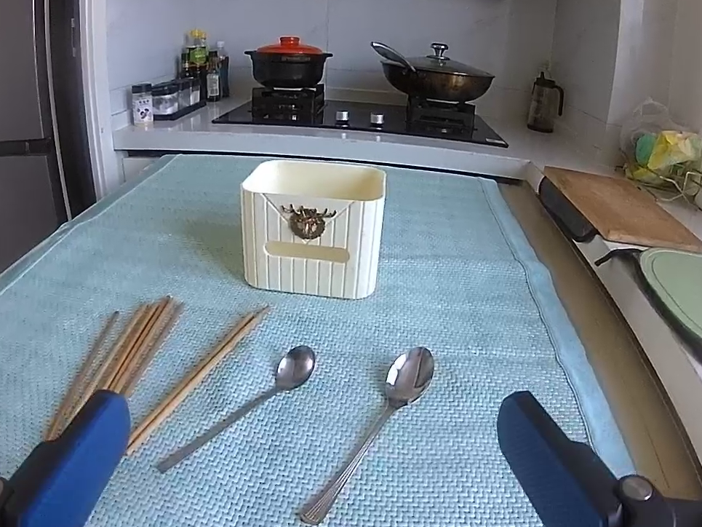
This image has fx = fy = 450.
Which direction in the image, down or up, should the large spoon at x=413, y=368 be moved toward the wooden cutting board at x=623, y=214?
Up
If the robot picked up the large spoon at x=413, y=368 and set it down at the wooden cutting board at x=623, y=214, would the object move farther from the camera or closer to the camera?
Farther
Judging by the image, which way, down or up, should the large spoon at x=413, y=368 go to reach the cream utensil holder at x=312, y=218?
Up
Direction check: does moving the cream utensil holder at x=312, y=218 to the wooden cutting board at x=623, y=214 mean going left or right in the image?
Right
